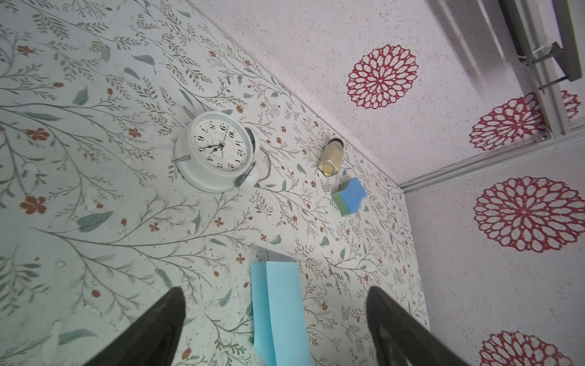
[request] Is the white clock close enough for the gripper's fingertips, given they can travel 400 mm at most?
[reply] yes
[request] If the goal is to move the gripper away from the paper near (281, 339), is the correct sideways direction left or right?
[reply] left
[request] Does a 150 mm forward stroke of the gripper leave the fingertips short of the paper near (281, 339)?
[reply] no
